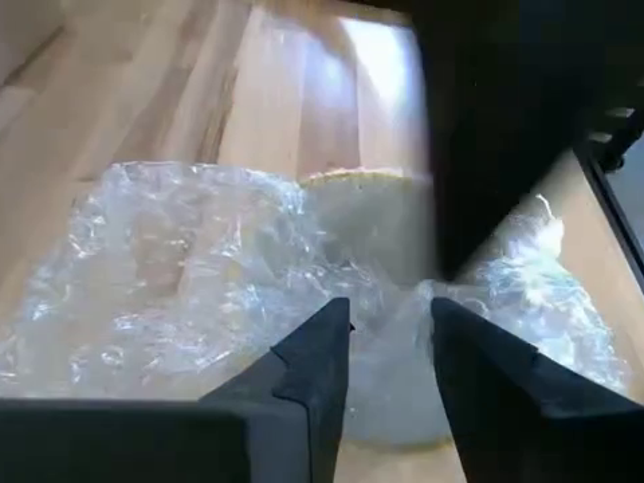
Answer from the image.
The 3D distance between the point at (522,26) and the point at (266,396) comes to 0.081m.
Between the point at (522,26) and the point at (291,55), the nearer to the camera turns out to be the point at (522,26).
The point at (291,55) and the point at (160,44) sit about 0.106m from each other.
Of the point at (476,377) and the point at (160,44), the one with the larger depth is the point at (160,44).
